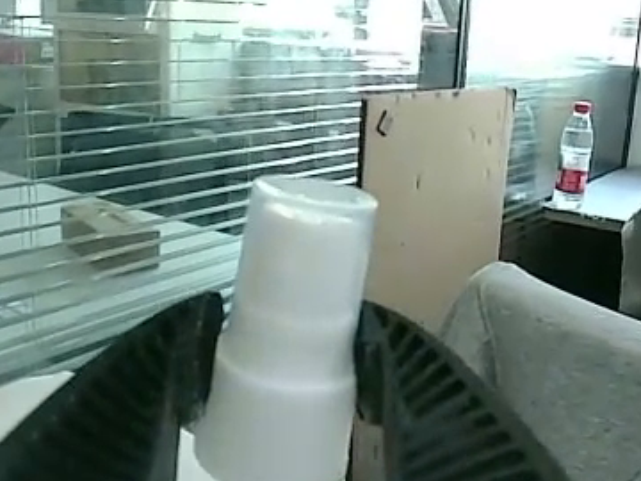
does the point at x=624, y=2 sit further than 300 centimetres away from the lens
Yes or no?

no

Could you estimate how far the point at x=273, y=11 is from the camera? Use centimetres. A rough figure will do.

Roughly 100 centimetres.

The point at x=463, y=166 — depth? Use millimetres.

Somewhere near 1319 millimetres.

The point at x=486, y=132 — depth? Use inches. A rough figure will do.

It's roughly 54 inches from the lens.

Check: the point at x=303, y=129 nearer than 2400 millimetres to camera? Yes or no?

yes

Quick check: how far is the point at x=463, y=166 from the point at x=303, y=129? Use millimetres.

They're about 345 millimetres apart.

